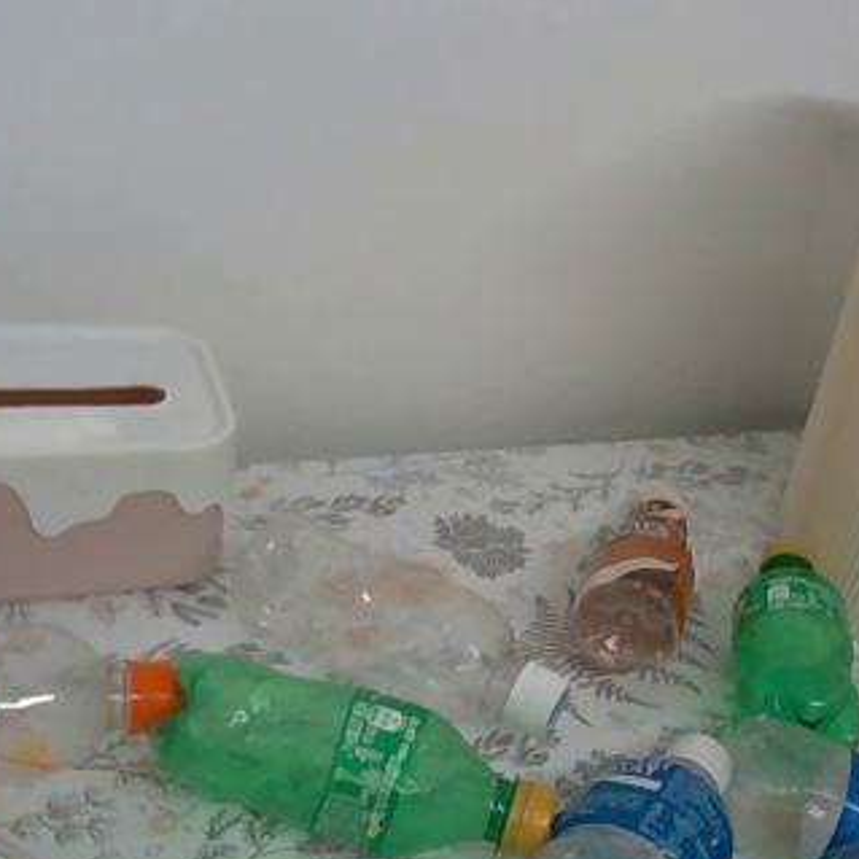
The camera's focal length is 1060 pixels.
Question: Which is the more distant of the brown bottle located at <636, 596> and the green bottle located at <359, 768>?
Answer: The brown bottle.

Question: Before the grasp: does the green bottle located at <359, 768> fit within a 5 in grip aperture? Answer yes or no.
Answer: Yes.

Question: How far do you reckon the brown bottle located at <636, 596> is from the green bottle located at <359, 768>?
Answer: Roughly 18.0 cm.

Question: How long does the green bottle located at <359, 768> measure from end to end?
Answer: Roughly 15.7 cm.

